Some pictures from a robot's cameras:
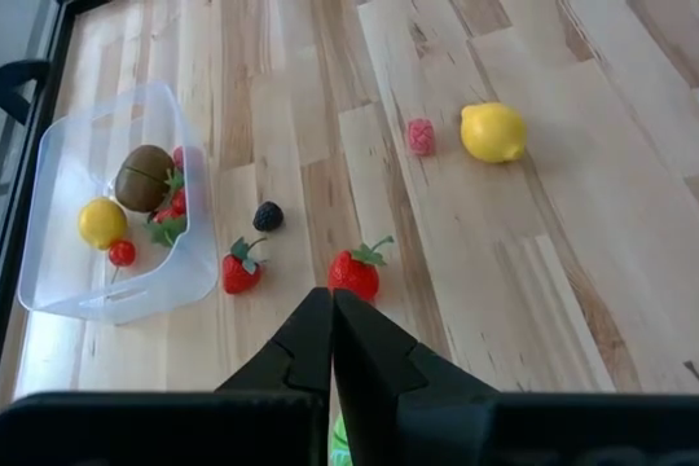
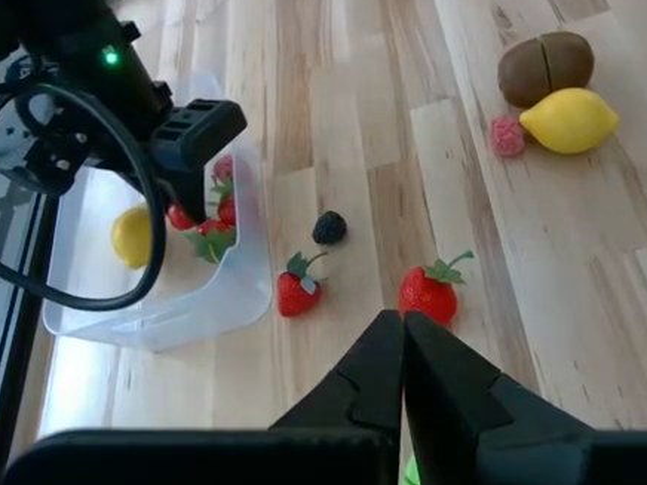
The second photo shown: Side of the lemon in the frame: right.
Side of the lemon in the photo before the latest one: left.
